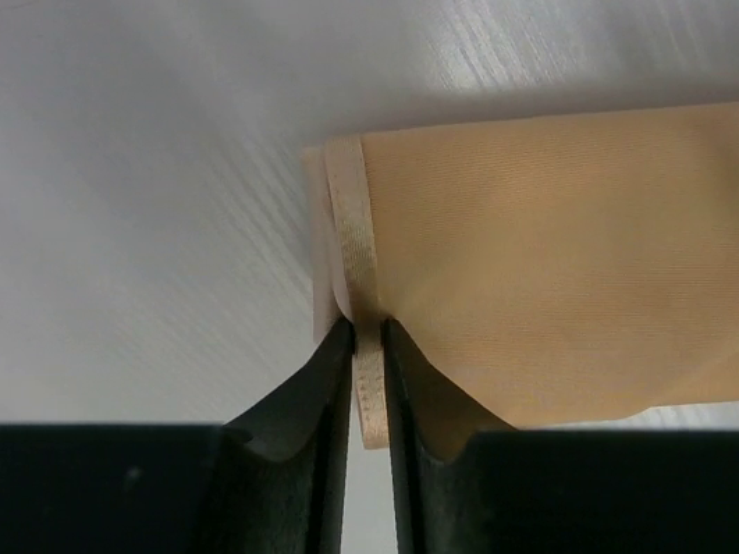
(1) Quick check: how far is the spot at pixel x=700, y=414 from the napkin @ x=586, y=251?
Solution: around 8.3 cm
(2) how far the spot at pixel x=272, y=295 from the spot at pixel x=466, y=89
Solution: around 8.0 cm
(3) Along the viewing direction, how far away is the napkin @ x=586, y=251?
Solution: around 15.0 cm
